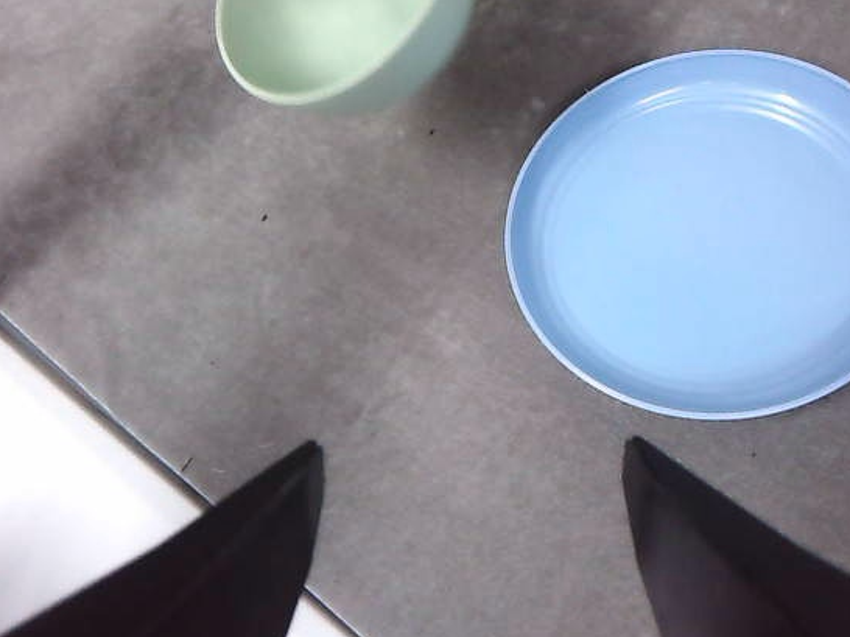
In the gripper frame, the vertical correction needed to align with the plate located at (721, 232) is 3.0 cm down.
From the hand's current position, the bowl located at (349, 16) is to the left.
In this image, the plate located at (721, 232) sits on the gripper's right.
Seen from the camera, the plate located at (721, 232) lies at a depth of 36.5 cm.
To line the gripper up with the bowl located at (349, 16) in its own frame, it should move 6.5 cm left and 7.4 cm up.
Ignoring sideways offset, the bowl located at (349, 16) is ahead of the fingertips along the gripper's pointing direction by 30.4 cm.
